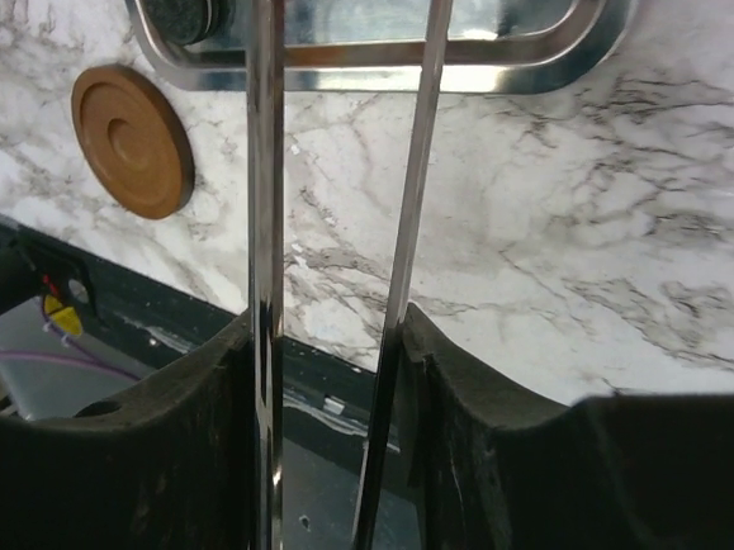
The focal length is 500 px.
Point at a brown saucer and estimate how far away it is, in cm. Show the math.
Pixel: (131, 134)
Edge pixels: (97, 67), (170, 213)
Size in the image = sqrt((170 - 97)^2 + (213 - 67)^2) = 163 px
Real size: about 10.5 cm
Distance from the camera = focal length * real size / size in the image = 500 * 10.5 / 163 = 32.2 cm
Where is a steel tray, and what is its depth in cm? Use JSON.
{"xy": [543, 8], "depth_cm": 18.8}
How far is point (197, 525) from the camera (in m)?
0.070
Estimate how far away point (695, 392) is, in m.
0.231
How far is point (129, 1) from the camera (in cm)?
27.7
